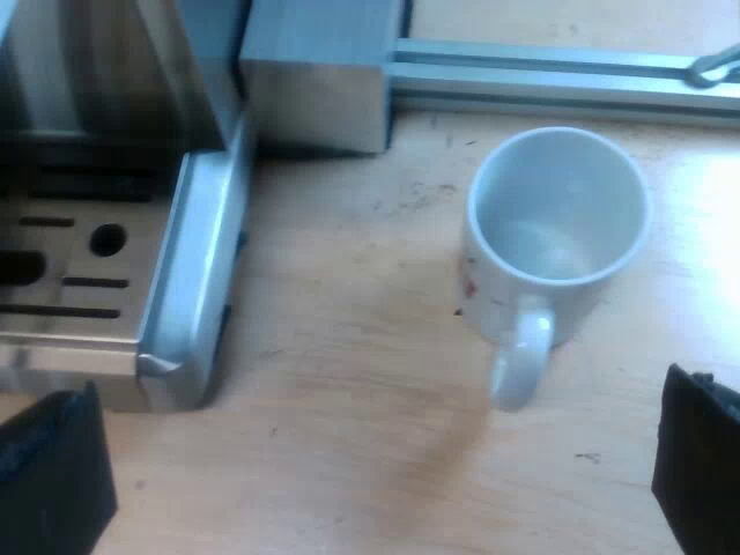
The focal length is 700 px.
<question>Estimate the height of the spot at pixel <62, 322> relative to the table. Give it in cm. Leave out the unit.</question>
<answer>5.7</answer>
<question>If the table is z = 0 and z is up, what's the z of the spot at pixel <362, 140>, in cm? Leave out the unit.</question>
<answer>1.7</answer>
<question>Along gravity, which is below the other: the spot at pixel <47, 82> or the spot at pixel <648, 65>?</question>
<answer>spot at pixel <648, 65></answer>
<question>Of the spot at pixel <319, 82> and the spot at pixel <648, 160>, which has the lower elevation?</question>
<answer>spot at pixel <648, 160></answer>
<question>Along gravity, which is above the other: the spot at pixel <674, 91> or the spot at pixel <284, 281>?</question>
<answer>spot at pixel <674, 91></answer>
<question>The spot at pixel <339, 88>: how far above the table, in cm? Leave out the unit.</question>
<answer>6.3</answer>
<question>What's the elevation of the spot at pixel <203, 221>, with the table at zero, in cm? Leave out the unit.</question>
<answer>5.4</answer>
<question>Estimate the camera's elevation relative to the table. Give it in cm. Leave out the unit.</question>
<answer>37.7</answer>
